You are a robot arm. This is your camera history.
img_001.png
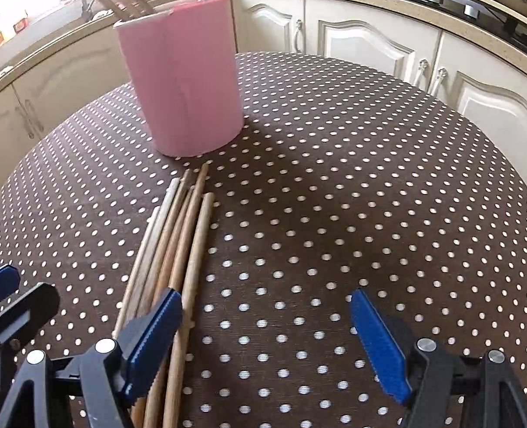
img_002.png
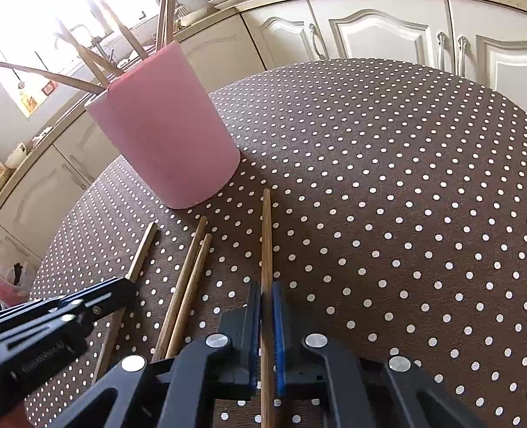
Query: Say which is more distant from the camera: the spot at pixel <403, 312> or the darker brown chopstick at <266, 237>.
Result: The darker brown chopstick at <266, 237>
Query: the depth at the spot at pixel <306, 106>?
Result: ~23.8 centimeters
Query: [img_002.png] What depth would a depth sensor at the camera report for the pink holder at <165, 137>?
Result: ~16.3 centimeters
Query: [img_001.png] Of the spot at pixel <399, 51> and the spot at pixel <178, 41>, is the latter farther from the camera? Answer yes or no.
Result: No
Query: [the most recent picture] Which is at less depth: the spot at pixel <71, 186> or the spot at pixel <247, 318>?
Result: The spot at pixel <247, 318>
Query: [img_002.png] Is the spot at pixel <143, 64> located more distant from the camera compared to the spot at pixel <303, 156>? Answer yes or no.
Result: No
